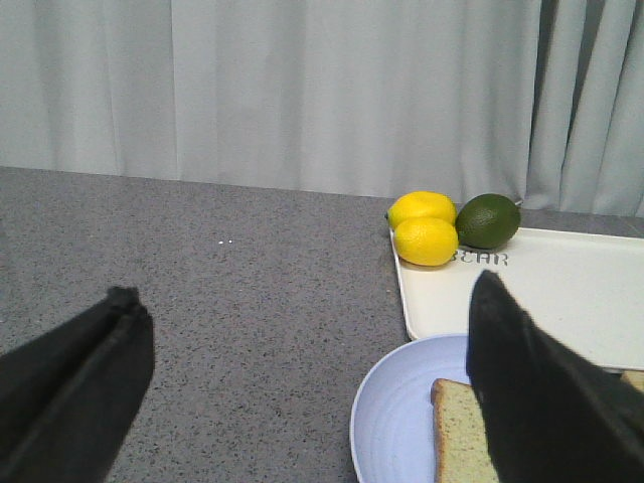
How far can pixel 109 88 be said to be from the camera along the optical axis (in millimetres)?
691

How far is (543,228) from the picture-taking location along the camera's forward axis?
27.75 inches

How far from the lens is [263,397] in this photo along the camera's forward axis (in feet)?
1.25

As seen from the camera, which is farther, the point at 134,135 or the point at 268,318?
the point at 134,135

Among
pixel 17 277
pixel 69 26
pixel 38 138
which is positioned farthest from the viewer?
pixel 38 138

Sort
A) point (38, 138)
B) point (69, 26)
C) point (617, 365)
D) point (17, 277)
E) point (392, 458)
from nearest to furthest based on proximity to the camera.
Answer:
point (392, 458) → point (617, 365) → point (17, 277) → point (69, 26) → point (38, 138)

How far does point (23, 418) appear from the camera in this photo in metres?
0.07

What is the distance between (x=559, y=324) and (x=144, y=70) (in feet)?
1.96

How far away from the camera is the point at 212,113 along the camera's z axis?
0.70m

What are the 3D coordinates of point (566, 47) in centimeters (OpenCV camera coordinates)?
(31.7, -22.3, 64.9)

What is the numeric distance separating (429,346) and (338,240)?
0.773 ft

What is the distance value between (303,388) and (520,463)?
1.054 feet

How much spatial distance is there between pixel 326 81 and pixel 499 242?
31.4cm

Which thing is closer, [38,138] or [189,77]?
[189,77]

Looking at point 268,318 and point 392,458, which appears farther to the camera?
point 268,318

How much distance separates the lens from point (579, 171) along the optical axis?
0.73 metres

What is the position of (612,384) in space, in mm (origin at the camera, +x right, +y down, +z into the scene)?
(42, 24, 72)

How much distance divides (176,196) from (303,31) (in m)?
0.29

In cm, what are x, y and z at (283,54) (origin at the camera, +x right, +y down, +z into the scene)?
(-5.3, -22.1, 66.7)

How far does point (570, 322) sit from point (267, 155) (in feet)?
1.48

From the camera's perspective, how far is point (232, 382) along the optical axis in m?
0.39

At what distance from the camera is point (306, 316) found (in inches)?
18.69

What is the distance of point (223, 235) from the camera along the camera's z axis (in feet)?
2.00
